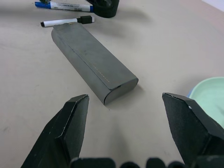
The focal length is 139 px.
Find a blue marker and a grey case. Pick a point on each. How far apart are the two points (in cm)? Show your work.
Blue marker: pixel (64, 6), depth ~ 28.6 cm
Grey case: pixel (92, 57), depth ~ 17.4 cm
Offset in the image plane ~ 15.0 cm
Depth offset = 28.6 - 17.4 = 11.2 cm
Distance = sqrt(offset in the image plane**2 + depth offset**2) = sqrt(15.0**2 + 11.2**2) = 18.7 cm
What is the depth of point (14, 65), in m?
0.180
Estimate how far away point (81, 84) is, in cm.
18.4
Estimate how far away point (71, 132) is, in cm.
6.7
